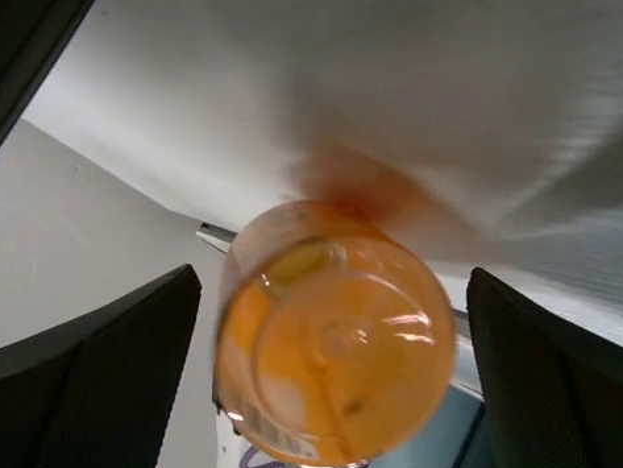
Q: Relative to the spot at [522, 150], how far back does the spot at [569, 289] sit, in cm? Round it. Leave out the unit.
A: 5
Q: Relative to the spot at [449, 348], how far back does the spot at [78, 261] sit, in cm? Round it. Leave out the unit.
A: 64
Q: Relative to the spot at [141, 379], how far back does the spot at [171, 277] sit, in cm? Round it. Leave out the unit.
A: 2
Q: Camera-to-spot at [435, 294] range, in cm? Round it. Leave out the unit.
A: 12
